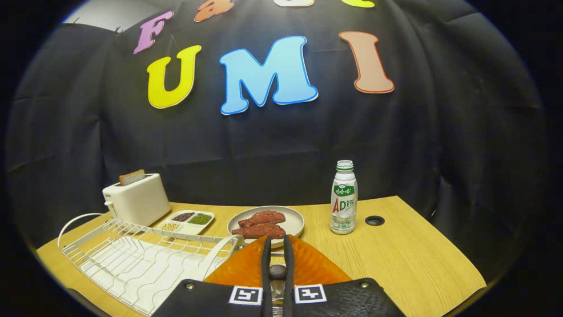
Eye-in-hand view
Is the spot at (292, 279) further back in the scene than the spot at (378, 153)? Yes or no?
no
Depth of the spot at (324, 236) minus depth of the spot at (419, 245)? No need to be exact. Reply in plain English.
The gap is 13 centimetres.
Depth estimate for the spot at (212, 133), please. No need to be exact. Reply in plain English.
Somewhere near 66 centimetres.
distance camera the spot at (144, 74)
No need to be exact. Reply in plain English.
About 66 centimetres from the camera.
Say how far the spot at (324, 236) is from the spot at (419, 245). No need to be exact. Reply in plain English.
Just about 23 centimetres.
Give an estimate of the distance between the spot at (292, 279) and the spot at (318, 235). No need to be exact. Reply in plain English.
Looks like 36 centimetres.
